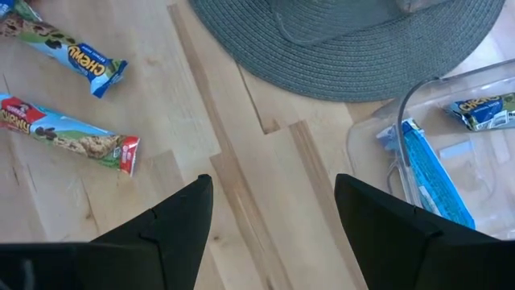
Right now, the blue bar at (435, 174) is 20 centimeters from the gripper tips.
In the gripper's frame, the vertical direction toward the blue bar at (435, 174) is down.
